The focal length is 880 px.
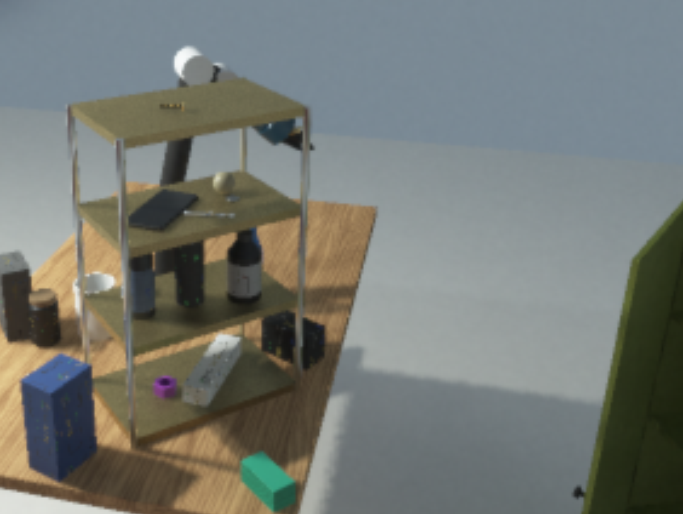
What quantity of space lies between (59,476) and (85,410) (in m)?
0.110

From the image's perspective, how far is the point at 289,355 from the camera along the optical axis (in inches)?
69.60

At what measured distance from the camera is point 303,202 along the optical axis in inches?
59.81

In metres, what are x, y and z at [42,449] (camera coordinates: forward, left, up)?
(1.405, 0.487, -0.314)

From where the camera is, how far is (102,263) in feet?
6.909

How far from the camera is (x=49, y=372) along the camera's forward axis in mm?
1390

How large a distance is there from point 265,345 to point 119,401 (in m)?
0.332

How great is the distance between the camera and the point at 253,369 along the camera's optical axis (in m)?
1.717

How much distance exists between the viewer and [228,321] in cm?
152.8

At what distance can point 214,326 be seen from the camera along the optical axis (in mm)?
1513

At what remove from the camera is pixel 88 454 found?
57.94 inches

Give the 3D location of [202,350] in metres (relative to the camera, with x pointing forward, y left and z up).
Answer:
(1.765, 0.283, -0.189)

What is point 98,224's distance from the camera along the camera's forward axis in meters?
1.418

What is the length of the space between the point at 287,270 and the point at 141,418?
2.186ft

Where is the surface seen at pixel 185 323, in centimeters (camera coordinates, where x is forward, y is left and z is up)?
(150.5, 27.2, -11.6)

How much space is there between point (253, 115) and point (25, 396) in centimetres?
57.8
